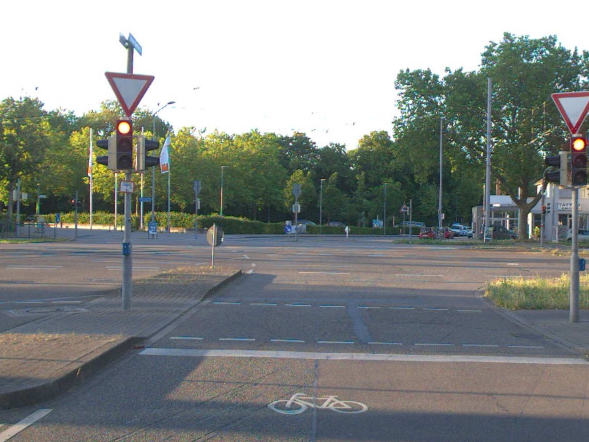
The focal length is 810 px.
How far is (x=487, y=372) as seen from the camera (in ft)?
29.0

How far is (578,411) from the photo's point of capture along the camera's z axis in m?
7.00

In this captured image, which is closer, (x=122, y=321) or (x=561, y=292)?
(x=122, y=321)

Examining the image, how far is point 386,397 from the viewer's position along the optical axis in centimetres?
753

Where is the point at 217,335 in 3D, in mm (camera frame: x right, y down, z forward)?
(-1091, 1563, 11613)

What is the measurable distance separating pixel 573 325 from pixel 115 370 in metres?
7.99

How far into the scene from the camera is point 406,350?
34.7 feet

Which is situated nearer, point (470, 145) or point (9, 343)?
point (9, 343)

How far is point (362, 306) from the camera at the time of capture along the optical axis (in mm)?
15834

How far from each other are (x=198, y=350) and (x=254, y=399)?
2.87 metres

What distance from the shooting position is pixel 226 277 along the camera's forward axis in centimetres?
2069

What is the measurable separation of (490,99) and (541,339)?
49.6 meters

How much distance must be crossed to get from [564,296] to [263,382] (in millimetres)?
10456

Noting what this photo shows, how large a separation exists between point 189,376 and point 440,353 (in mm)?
3524

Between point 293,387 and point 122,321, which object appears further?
point 122,321

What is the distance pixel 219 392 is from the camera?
25.2 feet

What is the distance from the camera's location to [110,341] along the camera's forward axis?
32.6 feet

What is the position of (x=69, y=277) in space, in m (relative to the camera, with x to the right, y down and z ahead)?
(-6.00, 1.45, 22.12)

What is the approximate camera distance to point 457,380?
332 inches

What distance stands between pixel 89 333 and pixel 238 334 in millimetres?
2043

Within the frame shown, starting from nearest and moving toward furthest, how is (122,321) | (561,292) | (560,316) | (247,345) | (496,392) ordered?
(496,392), (247,345), (122,321), (560,316), (561,292)

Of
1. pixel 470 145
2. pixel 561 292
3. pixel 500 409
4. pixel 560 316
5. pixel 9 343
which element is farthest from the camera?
pixel 470 145

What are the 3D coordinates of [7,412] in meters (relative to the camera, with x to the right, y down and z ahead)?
(-2.33, 1.49, 6.77)
